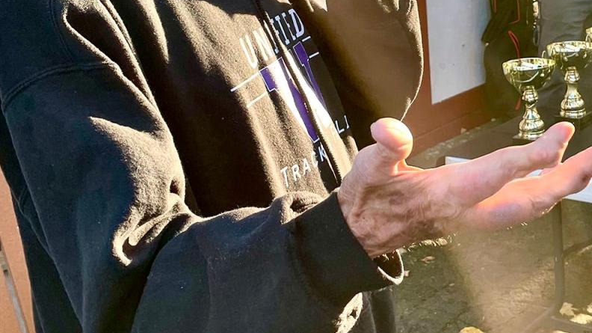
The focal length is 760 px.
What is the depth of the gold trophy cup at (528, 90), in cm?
298.8
